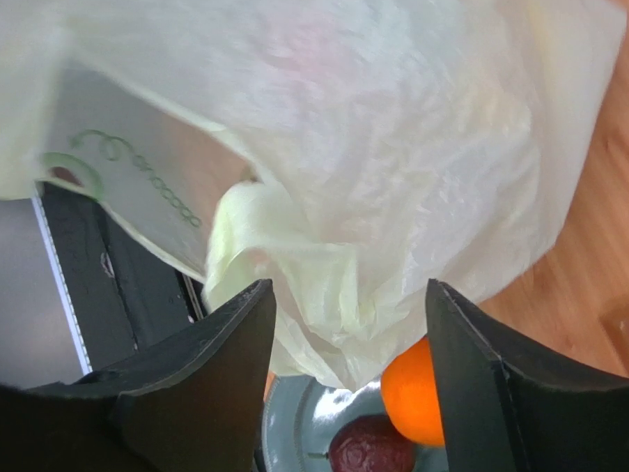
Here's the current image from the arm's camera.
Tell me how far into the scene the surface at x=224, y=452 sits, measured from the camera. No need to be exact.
10 cm.

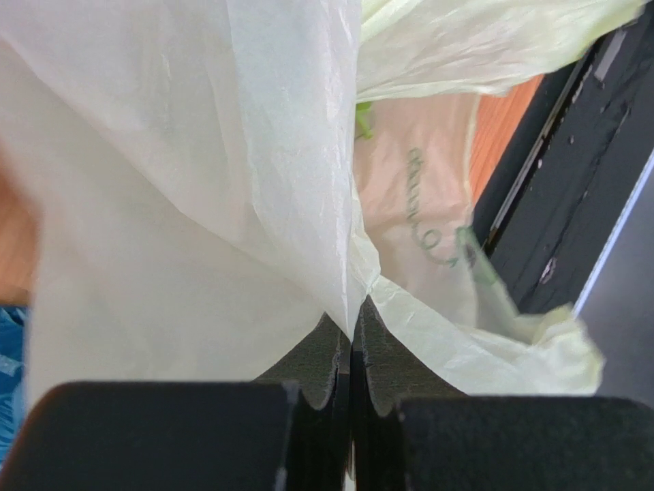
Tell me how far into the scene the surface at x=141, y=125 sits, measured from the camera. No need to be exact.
25 cm.

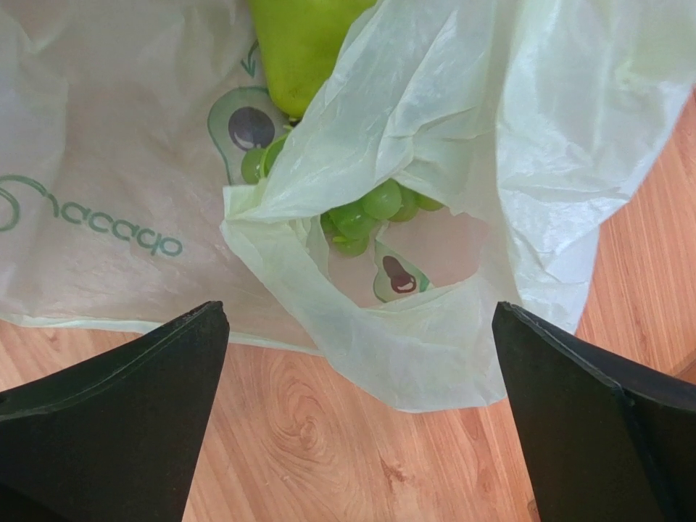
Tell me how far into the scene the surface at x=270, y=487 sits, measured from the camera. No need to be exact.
25 cm.

